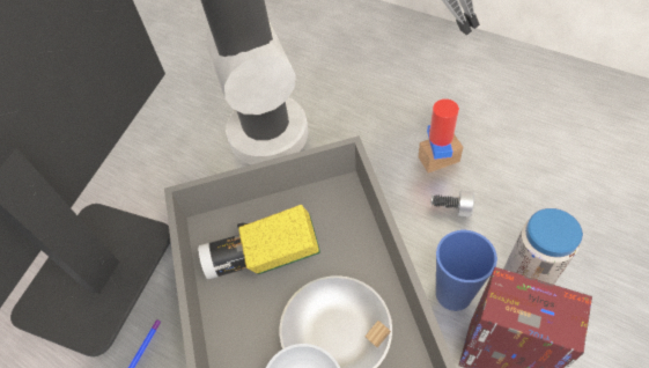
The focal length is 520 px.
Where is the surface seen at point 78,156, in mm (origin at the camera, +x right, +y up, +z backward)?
(-323, 35, -676)

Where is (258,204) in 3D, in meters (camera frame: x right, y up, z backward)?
(-0.104, -0.032, -0.817)

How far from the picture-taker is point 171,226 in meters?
0.720

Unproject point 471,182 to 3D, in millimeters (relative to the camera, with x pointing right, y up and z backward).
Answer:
(227, 2, -814)

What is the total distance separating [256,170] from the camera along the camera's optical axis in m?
0.770

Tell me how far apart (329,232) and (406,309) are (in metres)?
0.163

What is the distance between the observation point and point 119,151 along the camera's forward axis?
90.9 centimetres

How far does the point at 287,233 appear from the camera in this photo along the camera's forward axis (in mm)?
671

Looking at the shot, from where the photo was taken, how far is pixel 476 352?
0.595 meters

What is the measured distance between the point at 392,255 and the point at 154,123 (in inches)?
19.83

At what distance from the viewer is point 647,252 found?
28.53 inches

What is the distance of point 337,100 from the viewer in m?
0.937

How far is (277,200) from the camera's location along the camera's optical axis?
32.23 inches

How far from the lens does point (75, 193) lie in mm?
686

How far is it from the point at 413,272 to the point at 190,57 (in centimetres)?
64.8
